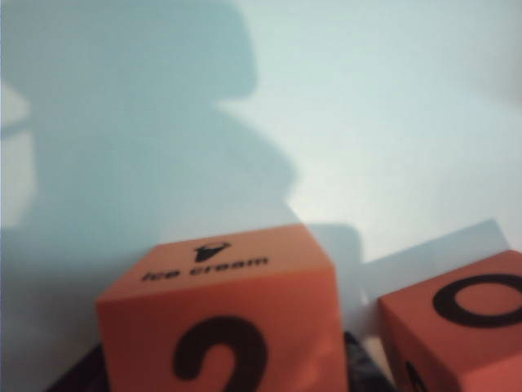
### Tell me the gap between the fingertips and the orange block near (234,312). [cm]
2.2

